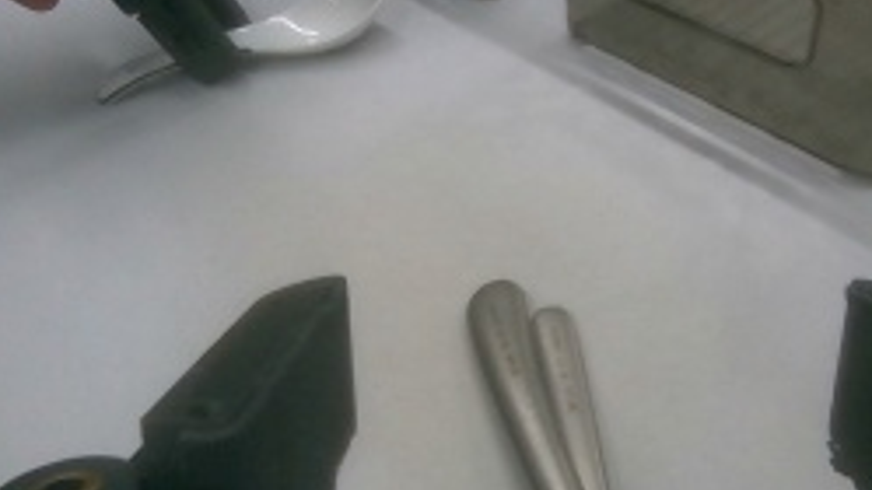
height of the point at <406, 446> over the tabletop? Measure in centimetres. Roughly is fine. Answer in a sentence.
The point at <406, 446> is 0 centimetres above the tabletop.
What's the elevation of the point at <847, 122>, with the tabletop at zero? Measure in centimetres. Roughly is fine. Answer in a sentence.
Relative to the tabletop, the height of the point at <847, 122> is 2 centimetres.
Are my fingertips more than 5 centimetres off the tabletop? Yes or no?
yes
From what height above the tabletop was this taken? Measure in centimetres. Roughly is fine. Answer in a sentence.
The lens's height over the tabletop is 18 centimetres.
